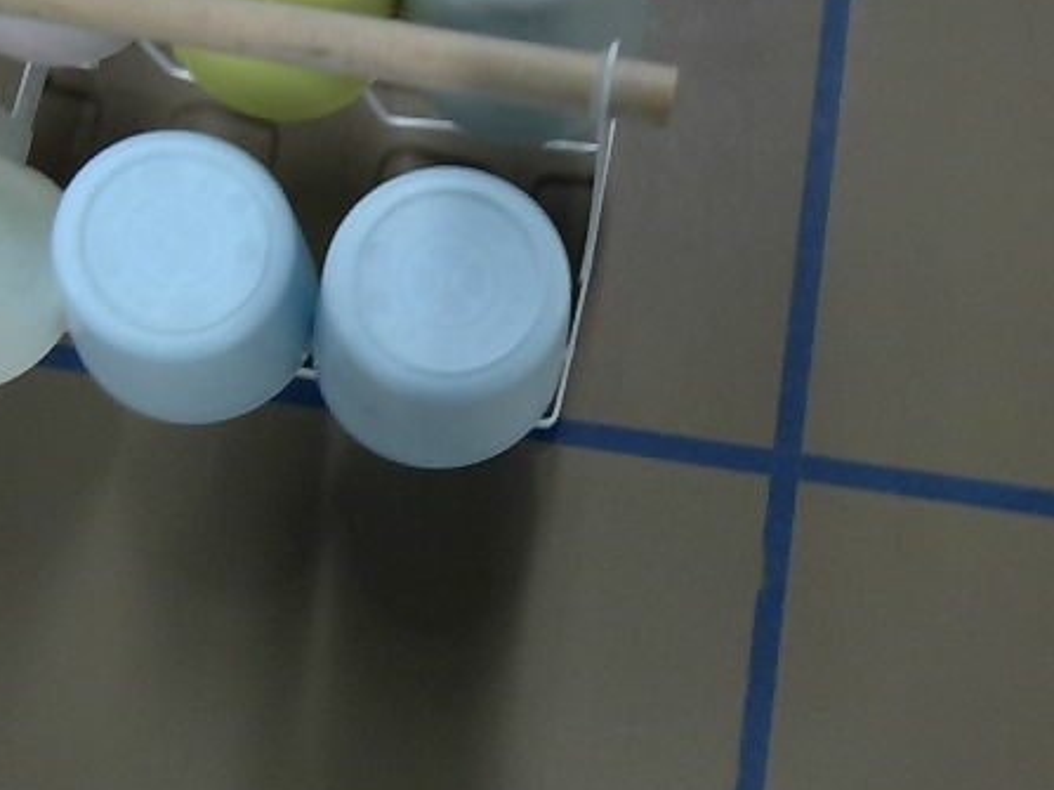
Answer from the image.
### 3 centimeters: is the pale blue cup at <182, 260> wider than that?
yes

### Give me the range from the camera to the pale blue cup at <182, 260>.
approximately 26.1 centimeters

